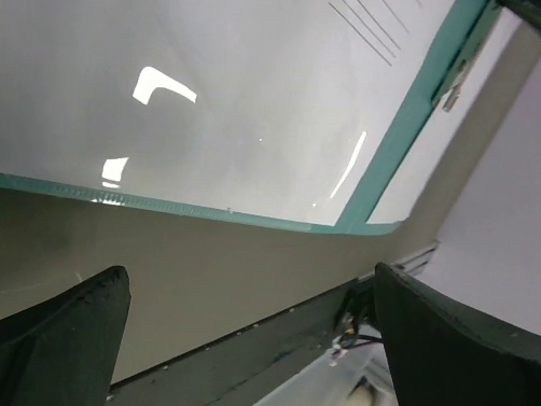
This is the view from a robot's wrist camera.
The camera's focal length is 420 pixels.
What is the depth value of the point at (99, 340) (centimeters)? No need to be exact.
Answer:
Approx. 12 cm
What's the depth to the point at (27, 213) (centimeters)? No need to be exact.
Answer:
Approx. 13 cm
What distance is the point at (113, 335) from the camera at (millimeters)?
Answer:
Approx. 128 mm
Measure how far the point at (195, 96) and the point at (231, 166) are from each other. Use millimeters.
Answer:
Approx. 46 mm
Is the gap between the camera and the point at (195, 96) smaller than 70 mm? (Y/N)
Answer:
N
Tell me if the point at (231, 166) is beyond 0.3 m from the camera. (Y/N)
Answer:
N
